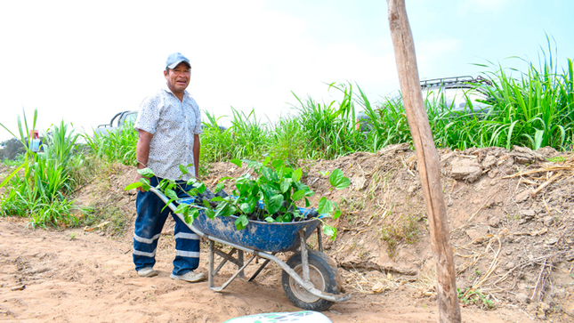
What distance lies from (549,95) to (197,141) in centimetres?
396

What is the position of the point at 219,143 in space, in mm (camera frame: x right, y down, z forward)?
(-1103, -290, 5984)

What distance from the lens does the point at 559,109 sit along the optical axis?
4312 mm

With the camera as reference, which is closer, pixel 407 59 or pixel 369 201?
pixel 407 59

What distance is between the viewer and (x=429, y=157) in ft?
7.08

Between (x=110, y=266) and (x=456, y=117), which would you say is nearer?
(x=110, y=266)

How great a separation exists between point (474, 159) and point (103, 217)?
5058 millimetres

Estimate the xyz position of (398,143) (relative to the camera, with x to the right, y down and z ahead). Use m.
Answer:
(1.41, -0.23, 4.67)

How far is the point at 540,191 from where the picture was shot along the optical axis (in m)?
3.36

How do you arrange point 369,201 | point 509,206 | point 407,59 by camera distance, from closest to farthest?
point 407,59 < point 509,206 < point 369,201

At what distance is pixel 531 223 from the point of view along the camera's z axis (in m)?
3.21

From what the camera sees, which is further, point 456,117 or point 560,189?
point 456,117

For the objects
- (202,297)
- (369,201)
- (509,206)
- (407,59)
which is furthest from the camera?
(369,201)

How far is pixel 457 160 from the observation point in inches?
151

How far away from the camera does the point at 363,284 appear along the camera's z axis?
332cm

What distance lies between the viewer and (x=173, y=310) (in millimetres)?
2594

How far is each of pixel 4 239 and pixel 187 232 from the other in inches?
109

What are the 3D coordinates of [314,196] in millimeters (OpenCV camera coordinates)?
(330, 416, 4395)

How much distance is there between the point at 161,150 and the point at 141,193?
1.49 feet

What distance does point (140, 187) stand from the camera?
3.07 metres

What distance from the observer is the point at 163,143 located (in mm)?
3246

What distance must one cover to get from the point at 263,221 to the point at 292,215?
0.24 m

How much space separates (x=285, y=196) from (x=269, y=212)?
0.72ft
